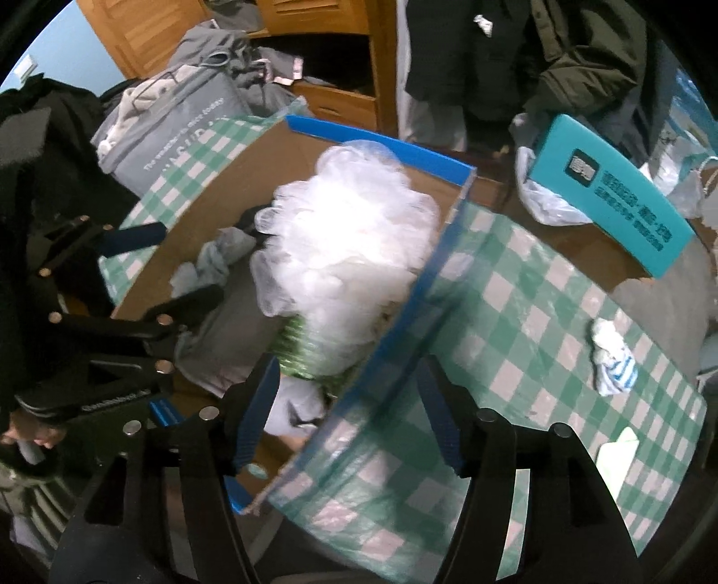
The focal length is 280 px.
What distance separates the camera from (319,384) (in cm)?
22.2

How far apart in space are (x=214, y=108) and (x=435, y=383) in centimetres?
65.6

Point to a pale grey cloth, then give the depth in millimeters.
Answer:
[296, 409], 204 millimeters

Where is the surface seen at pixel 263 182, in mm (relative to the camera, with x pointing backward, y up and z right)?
(-303, 130, -101)

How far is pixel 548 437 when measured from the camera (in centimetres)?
6.0

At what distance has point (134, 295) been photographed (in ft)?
0.72

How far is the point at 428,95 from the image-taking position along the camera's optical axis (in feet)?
1.33

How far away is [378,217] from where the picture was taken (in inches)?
7.07

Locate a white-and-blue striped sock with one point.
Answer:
[618, 364]

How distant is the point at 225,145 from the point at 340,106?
46.8 cm

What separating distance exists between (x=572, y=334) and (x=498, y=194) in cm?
44.7

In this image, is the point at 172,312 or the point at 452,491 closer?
the point at 172,312

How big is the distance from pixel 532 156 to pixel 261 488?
1.863ft

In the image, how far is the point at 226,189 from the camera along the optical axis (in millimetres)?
264

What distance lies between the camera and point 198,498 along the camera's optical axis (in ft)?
0.14

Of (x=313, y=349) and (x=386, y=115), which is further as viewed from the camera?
(x=386, y=115)

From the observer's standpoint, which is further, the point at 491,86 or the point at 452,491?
the point at 491,86

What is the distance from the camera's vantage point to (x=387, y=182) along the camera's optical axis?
189mm

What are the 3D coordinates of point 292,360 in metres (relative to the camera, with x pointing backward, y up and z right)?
(-0.257, -0.067, -0.053)
